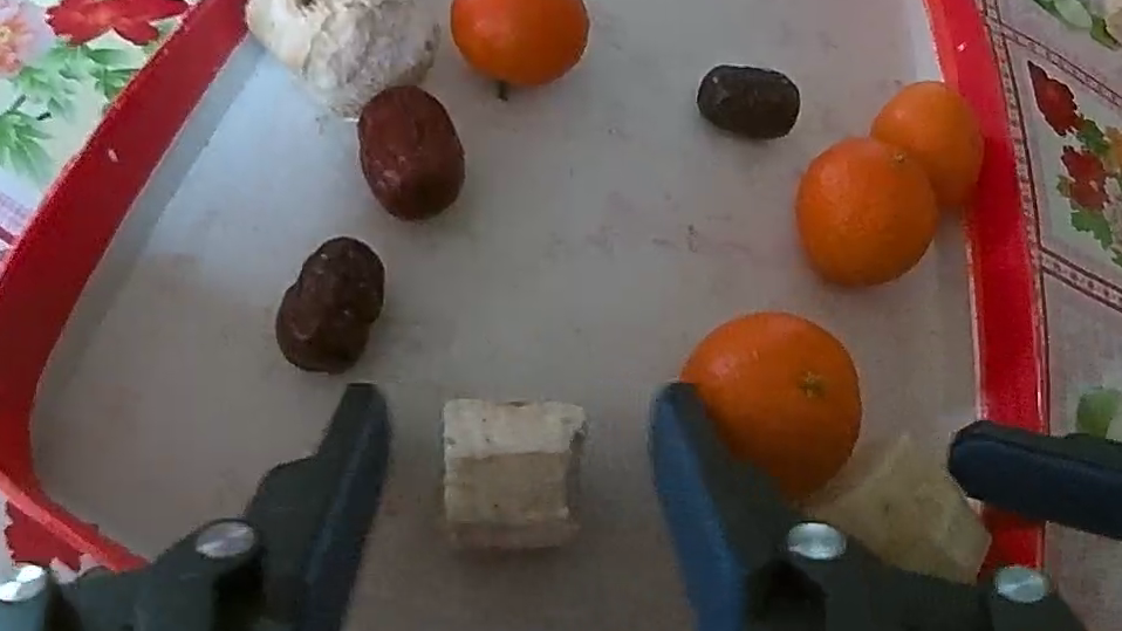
Prompt: If the pale peeled fruit at (341, 31) were nudged slightly to the right from the camera's view, would the pale peeled fruit at (341, 31) and the pale cut chunk end up further apart or closer together? Format: JSON
Response: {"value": "closer together"}

Prompt: Scanning the photo from the right edge inward, does the pale peeled fruit at (341, 31) show up later than the pale cut chunk? Format: JSON
Response: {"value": "yes"}

